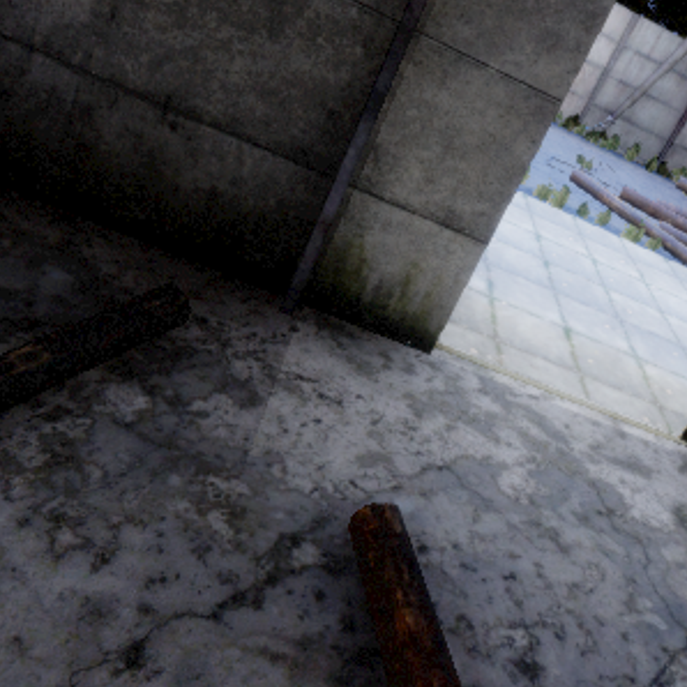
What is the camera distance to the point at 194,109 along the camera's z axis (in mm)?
5814

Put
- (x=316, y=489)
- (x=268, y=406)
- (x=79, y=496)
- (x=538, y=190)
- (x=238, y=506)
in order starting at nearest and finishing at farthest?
(x=79, y=496), (x=238, y=506), (x=316, y=489), (x=268, y=406), (x=538, y=190)

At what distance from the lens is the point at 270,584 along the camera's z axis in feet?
13.6

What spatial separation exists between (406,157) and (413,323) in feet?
4.97

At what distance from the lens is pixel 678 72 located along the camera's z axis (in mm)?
20188

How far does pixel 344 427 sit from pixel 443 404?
107cm

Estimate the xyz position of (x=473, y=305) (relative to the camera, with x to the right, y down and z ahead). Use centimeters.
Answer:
(149, -45, 813)

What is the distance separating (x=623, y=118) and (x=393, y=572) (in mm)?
20681

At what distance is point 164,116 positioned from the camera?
19.3 ft

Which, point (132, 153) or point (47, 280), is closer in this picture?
point (47, 280)

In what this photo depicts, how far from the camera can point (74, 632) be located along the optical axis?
3619mm

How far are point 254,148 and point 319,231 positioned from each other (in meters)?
0.83

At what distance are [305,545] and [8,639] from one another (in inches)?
58.8

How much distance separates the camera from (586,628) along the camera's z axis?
4639 millimetres

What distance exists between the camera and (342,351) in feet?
20.4

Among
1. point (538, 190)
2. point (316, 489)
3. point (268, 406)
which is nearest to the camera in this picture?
point (316, 489)

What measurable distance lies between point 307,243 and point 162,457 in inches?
84.5

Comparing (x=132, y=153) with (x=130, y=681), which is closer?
(x=130, y=681)

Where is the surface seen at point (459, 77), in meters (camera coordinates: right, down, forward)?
(0.90, -2.05, 5.40)

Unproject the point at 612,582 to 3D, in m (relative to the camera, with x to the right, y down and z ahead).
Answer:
(1.88, 1.64, 5.06)

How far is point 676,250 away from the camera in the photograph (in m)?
13.2

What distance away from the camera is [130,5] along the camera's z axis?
549 cm

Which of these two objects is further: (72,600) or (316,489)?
(316,489)
